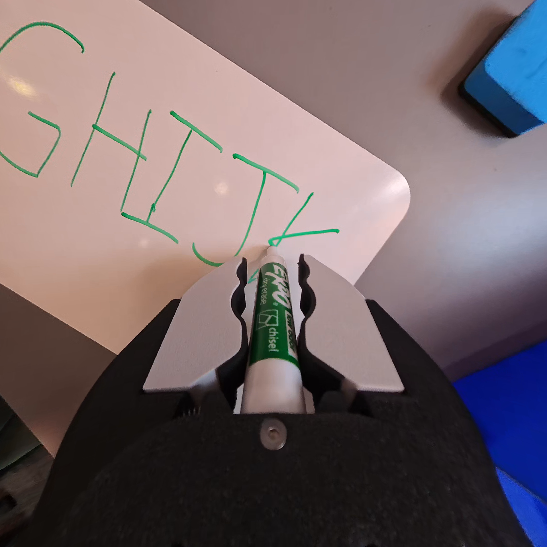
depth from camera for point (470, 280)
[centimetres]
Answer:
About 15.9 cm.
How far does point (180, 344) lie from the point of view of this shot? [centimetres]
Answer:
About 7.5 cm.
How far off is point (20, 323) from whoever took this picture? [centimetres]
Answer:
About 19.4 cm.
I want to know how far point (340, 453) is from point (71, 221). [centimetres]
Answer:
About 22.4 cm.
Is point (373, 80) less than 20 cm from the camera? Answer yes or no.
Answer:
Yes.
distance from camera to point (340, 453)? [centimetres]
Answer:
About 4.7 cm.
